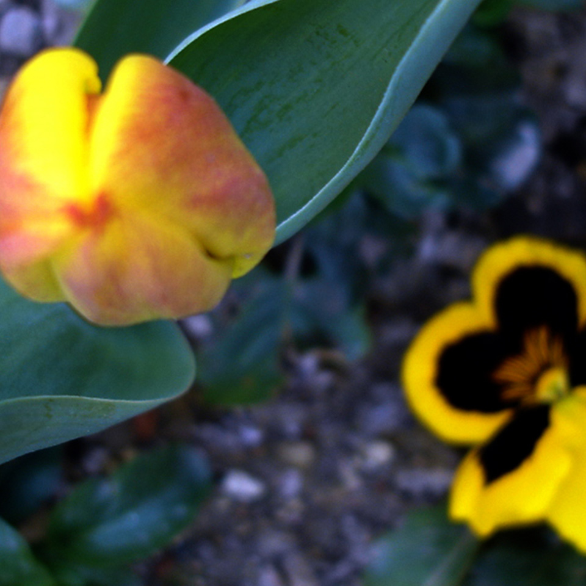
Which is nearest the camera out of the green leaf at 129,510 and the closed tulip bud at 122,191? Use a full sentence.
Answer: Between the closed tulip bud at 122,191 and the green leaf at 129,510, the nearer to the camera turns out to be the closed tulip bud.
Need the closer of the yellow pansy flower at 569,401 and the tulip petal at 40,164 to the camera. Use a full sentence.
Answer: Of the yellow pansy flower at 569,401 and the tulip petal at 40,164, the one in front from the camera's view is the tulip petal.
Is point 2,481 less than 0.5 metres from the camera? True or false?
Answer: true
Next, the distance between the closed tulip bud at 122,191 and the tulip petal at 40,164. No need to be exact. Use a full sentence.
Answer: The distance of the closed tulip bud at 122,191 from the tulip petal at 40,164 is about 0.01 metres.
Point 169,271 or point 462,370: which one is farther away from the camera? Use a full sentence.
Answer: From the camera's viewpoint, the farther of point 169,271 and point 462,370 is point 462,370.
